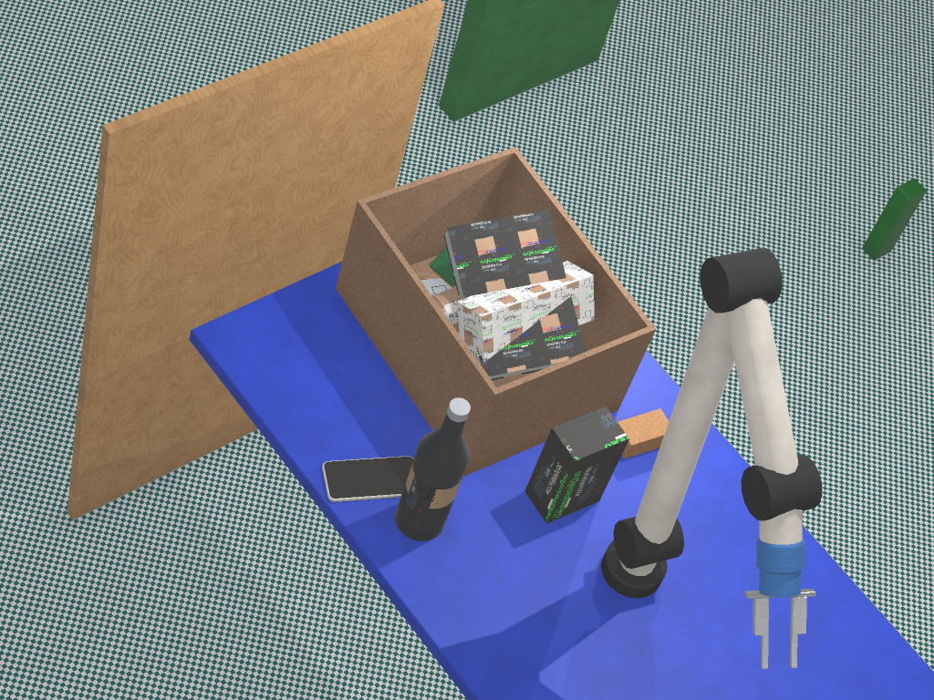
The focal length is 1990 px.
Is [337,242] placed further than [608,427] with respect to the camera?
Yes

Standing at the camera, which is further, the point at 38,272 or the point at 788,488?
the point at 38,272

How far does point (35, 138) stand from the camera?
4.508 metres

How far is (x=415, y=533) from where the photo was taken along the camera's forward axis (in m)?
2.970

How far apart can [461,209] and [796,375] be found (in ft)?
5.059

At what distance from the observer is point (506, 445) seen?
10.068 feet

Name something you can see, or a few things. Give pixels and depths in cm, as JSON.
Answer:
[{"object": "book", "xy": [513, 266], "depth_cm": 307.3}, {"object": "box", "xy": [644, 432], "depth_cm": 314.5}]

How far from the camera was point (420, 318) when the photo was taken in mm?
3020

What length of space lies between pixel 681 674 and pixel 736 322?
64.2cm

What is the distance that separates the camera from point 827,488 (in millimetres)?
4379

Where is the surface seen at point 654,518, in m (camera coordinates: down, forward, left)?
(0.243, 2.880, -0.271)

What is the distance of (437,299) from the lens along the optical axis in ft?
10.096

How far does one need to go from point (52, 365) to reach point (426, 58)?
1.171 m

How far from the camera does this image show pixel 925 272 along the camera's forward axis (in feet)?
15.859

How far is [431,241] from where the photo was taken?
3.275 m

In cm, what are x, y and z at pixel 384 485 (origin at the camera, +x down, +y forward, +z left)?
(20.6, 302.2, 12.5)

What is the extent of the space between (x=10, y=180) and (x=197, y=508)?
0.932 meters
